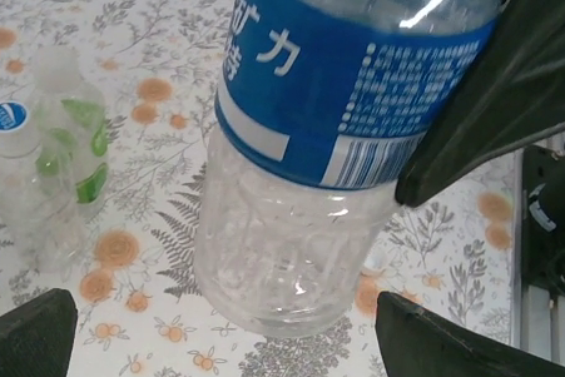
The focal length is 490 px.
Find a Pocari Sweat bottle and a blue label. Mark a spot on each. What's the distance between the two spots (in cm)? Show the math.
Pocari Sweat bottle: pixel (356, 31), depth ~ 9.8 cm
Blue label: pixel (328, 100), depth ~ 11.0 cm
Gap across the image ~ 1.1 cm
Depth gap = 11.0 - 9.8 = 1.2 cm
Total distance = sqrt(gap across the image**2 + depth gap**2) = sqrt(1.1**2 + 1.2**2) = 1.6 cm
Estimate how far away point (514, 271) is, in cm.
49.5
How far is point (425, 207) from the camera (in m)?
0.526
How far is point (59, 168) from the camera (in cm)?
36.0
